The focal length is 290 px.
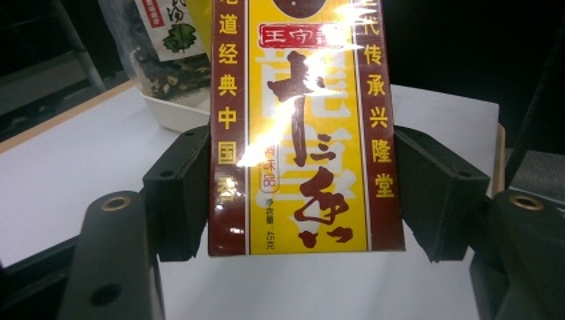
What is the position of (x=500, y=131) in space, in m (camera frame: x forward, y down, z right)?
(0.333, -0.034, 0.253)

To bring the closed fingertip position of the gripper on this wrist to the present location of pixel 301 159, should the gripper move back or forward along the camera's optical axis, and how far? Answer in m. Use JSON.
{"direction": "back", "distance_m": 0.025}

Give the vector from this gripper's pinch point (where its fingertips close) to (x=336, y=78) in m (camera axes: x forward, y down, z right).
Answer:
(-0.019, -0.020, 0.012)

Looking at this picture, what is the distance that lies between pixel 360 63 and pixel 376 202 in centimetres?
4.3

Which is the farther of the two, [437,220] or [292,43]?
[292,43]

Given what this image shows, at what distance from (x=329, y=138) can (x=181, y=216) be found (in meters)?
0.045

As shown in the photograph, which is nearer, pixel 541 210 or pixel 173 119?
pixel 541 210

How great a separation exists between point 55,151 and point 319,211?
0.394 metres

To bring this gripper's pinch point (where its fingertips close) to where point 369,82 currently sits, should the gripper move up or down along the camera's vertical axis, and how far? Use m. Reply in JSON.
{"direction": "up", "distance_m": 0.019}

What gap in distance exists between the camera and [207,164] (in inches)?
3.15

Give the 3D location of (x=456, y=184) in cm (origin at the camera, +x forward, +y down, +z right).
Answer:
(6.2, 0.5, 3.8)

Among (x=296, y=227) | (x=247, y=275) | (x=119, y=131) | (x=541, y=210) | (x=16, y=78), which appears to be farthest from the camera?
(x=16, y=78)

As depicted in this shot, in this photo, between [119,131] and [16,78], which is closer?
[119,131]

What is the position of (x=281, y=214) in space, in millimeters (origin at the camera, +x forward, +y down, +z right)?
(79, 15, 0)

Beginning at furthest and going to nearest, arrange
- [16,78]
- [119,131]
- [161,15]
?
[16,78]
[119,131]
[161,15]

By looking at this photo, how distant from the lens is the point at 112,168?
315mm

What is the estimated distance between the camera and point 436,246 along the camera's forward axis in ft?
0.230

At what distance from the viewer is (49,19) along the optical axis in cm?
152.0

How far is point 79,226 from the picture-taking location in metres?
0.256

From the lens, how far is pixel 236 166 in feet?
0.266

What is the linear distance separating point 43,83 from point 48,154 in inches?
59.42

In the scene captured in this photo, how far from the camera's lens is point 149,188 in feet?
0.209

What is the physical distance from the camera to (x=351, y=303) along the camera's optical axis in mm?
190

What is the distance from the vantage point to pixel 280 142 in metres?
0.083

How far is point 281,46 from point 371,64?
2.8 cm

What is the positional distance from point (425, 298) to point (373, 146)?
0.517 ft

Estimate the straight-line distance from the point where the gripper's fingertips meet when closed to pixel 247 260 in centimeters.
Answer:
14.2
